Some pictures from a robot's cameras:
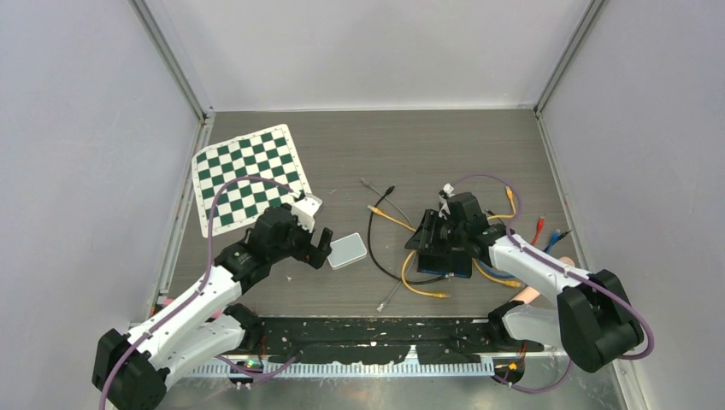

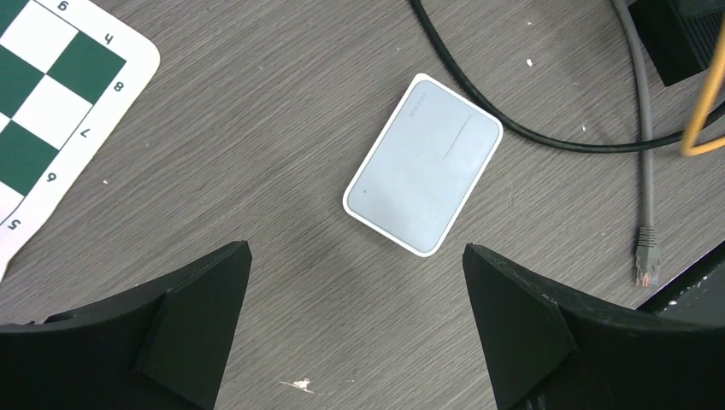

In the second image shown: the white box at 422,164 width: 6.9 cm
